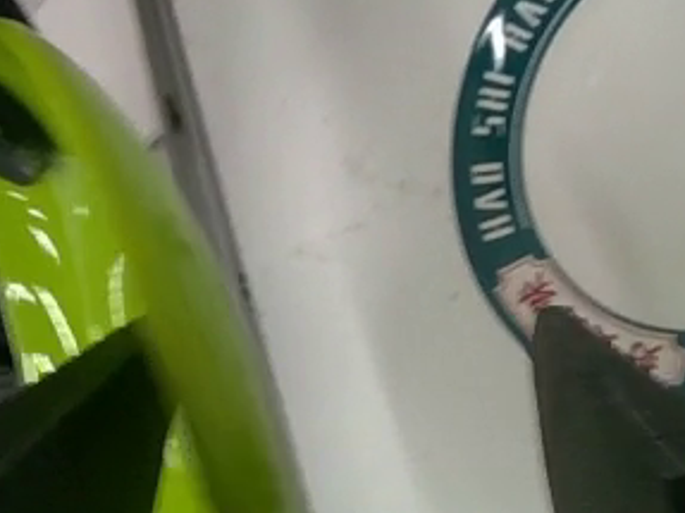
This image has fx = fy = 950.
In camera coordinates, pixel 616,17 has a depth of 31.6 centimeters.
The distance from the camera to pixel 585,1 is 32.6 centimeters.
The camera's distance to pixel 120,440 comes out to 12.3 centimeters.
From where the picture was taken, pixel 220,466 is about 10.9 centimeters away.
